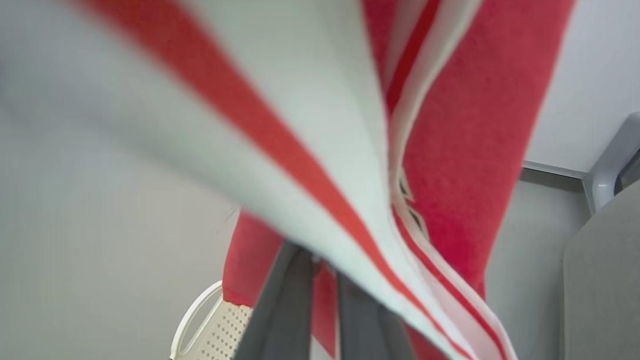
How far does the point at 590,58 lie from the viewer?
44.9cm

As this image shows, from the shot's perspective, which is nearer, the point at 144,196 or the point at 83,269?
the point at 83,269

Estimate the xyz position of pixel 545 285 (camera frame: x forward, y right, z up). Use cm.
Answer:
(51.6, 41.8, -19.7)

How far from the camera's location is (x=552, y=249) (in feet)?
1.850

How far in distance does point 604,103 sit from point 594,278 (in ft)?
1.142

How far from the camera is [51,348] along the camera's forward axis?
530 millimetres

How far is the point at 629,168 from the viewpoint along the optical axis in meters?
0.537

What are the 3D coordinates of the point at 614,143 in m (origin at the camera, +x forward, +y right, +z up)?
(0.521, 0.572, 0.071)

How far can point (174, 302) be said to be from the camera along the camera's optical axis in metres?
0.571

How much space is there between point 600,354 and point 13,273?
1.071m

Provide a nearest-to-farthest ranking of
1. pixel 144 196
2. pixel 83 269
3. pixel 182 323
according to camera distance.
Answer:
pixel 182 323, pixel 83 269, pixel 144 196

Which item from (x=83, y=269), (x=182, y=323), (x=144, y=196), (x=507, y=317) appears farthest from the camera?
(x=144, y=196)

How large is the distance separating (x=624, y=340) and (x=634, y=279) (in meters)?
0.062

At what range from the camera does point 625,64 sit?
433 mm

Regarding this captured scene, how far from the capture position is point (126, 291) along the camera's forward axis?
598 millimetres

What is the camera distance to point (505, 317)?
0.488m

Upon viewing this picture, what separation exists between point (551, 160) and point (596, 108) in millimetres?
140

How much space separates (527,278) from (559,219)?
187mm

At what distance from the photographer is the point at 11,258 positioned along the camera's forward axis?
0.681 metres

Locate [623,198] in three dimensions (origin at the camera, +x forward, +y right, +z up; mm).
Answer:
(345, 390, -25)

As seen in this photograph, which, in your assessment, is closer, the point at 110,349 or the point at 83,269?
the point at 110,349

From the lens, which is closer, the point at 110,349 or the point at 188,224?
the point at 110,349

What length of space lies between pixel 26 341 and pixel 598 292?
94.3 centimetres
